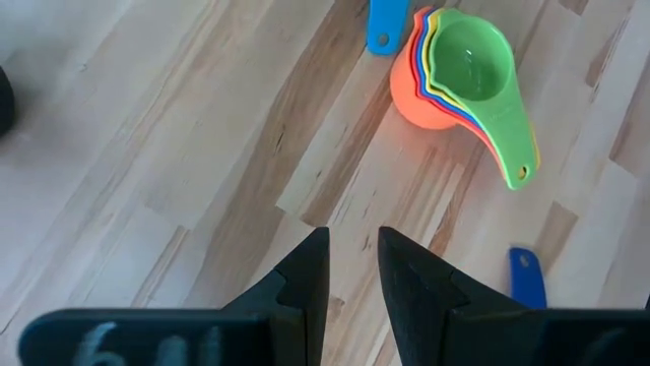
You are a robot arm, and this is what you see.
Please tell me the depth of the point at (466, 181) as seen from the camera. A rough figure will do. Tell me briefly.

The point at (466, 181) has a depth from the camera of 30 centimetres.

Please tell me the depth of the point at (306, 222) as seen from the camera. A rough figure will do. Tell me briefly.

The point at (306, 222) has a depth from the camera of 27 centimetres.

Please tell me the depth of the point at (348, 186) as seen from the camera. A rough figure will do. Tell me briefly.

The point at (348, 186) has a depth from the camera of 28 centimetres.

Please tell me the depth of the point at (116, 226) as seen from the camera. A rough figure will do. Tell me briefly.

The point at (116, 226) has a depth from the camera of 24 centimetres.

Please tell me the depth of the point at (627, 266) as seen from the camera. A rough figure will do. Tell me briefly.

The point at (627, 266) has a depth from the camera of 32 centimetres.

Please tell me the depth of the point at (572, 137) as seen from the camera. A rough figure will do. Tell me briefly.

The point at (572, 137) has a depth from the camera of 32 centimetres.

